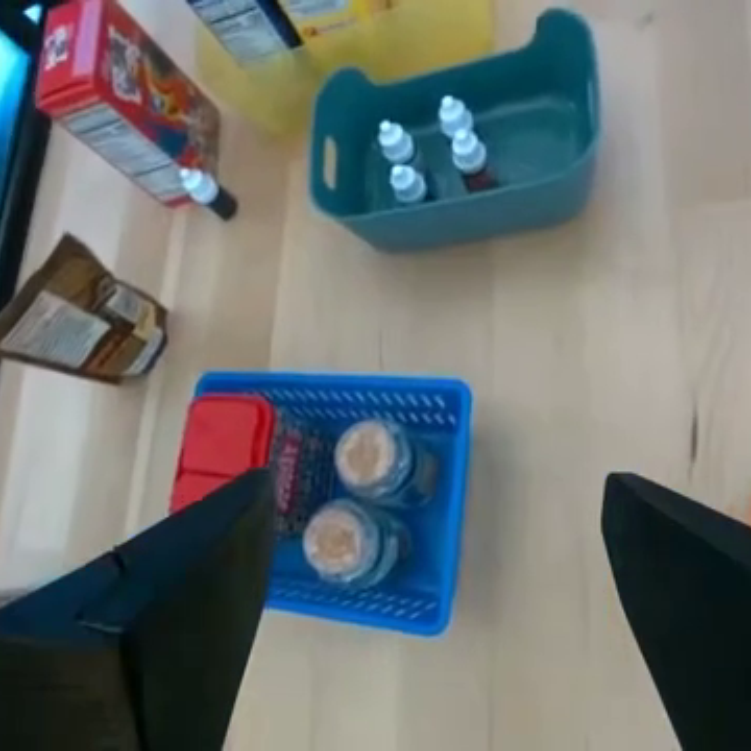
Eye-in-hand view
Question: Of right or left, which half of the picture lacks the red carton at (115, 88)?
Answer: Right

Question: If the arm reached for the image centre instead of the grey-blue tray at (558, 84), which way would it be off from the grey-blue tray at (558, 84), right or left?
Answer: Left

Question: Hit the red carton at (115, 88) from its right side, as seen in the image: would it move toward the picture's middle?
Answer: No

